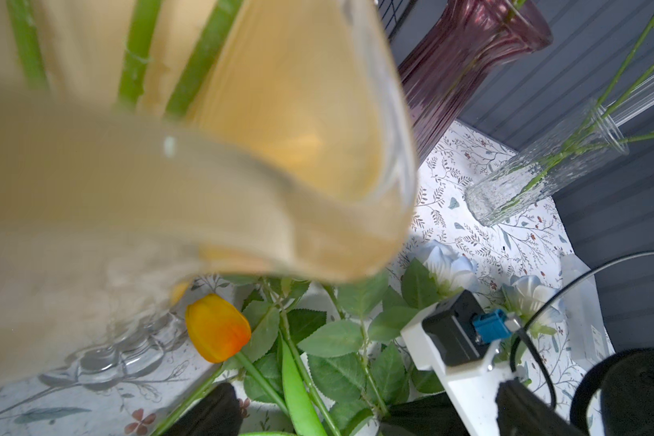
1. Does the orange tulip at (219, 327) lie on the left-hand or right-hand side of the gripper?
Should be left.
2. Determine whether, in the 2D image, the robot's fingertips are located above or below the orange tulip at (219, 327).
The robot's fingertips appear below the orange tulip at (219, 327) in the 2D image.
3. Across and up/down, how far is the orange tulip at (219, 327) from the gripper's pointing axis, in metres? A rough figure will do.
It's 0.10 m left and 0.04 m down in the gripper's frame.
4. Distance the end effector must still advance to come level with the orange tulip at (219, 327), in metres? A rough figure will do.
Roughly 0.07 m ahead of the tips.
